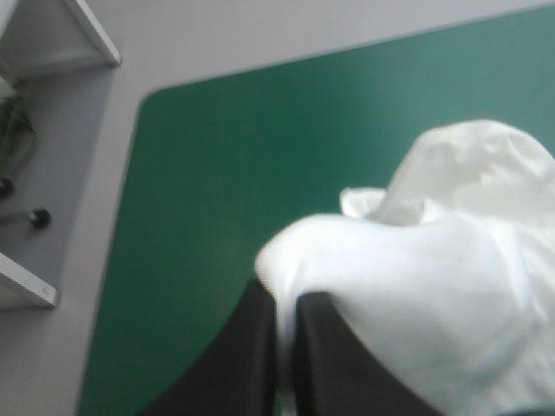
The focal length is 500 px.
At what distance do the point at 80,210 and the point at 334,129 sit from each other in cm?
136.6

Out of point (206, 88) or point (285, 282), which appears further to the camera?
point (206, 88)

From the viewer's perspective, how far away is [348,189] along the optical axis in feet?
1.734

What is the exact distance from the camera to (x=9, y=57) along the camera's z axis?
2166 millimetres

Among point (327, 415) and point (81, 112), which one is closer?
point (327, 415)

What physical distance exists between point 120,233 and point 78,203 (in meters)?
1.258

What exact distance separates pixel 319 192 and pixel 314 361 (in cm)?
45.8

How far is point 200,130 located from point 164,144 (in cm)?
5.1

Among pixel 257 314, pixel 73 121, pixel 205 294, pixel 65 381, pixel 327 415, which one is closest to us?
pixel 327 415

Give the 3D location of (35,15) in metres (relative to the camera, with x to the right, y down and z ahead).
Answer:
(-0.957, -0.765, 1.969)

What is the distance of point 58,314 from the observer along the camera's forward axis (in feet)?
5.024

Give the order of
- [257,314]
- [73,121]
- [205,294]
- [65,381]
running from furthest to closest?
[73,121] → [65,381] → [205,294] → [257,314]

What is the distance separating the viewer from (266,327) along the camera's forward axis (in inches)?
3.66

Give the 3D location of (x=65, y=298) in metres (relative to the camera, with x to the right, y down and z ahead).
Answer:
(-0.641, 0.274, 1.550)

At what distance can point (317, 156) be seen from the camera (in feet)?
1.847

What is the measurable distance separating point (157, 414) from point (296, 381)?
46mm

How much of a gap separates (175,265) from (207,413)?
0.485 metres

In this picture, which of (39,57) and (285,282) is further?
(39,57)

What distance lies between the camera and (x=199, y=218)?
565mm

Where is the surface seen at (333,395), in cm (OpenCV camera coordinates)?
(0.8, 2.6, 7.2)

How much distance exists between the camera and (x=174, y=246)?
55.3 centimetres

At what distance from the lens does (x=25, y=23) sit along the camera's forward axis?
200.5cm

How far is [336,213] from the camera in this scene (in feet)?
1.698
